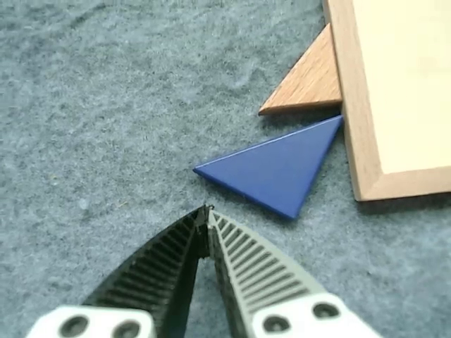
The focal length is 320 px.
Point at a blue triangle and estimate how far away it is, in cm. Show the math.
Pixel: (274, 170)
Edge pixels: (267, 141), (294, 217)
Size in pixels = sqrt((294 - 267)^2 + (217 - 141)^2) = 81 px
Real size: about 3.3 cm
Depth = focal length * real size / size in pixels = 320 * 3.3 / 81 = 13.0 cm
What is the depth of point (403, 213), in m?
0.13
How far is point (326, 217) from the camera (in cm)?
13.3
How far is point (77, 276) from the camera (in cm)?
14.2
